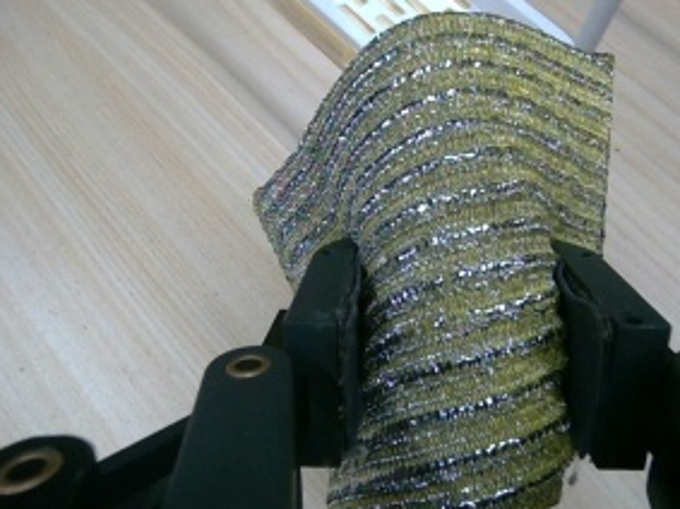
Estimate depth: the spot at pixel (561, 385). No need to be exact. 79 mm.
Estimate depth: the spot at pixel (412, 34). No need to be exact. 97 mm.
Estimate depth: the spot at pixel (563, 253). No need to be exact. 90 mm.
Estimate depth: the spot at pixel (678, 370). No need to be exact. 65 mm.
